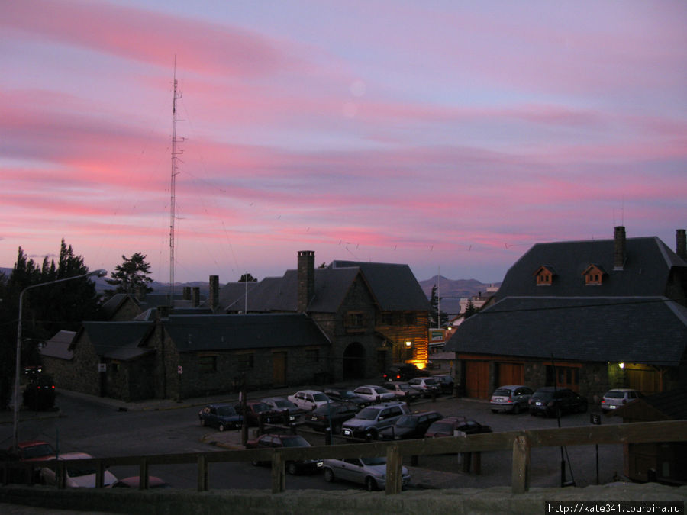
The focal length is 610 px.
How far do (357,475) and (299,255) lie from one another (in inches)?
1446

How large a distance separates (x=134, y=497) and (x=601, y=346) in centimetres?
3234

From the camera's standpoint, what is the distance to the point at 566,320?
135ft

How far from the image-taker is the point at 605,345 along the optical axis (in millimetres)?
37375

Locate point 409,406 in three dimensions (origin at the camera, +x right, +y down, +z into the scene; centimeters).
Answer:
(448, 1010, 4150)

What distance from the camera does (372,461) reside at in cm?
2133

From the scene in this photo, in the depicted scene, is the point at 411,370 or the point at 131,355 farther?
the point at 411,370

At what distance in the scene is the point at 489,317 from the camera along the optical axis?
147 ft

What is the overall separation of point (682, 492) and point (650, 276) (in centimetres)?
4433

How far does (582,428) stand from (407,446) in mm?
2168

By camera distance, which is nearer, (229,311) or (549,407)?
(549,407)

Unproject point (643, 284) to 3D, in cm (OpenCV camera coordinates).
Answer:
(2210, 197, 4500)

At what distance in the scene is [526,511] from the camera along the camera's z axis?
587 cm

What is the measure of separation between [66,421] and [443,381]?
26.9m

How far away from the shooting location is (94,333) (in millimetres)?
48344

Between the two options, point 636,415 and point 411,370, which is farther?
point 411,370

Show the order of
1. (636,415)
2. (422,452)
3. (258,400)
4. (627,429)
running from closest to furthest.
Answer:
1. (627,429)
2. (422,452)
3. (636,415)
4. (258,400)

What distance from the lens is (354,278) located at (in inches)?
2213

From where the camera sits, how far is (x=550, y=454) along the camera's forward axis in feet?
85.5

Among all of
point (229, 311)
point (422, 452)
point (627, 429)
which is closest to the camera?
point (627, 429)

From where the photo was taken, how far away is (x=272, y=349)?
49.6 metres

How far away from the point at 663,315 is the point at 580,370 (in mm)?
6020

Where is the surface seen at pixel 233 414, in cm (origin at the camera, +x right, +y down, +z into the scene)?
(-634, 904, 3516)
